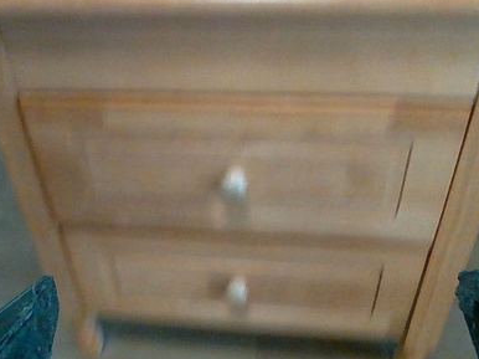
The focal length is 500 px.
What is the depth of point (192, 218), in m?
0.486
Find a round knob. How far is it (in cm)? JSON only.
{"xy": [233, 183], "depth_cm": 44.3}
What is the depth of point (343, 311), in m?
0.548
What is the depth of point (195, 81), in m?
0.400
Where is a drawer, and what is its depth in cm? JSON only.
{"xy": [278, 165], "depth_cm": 43.7}
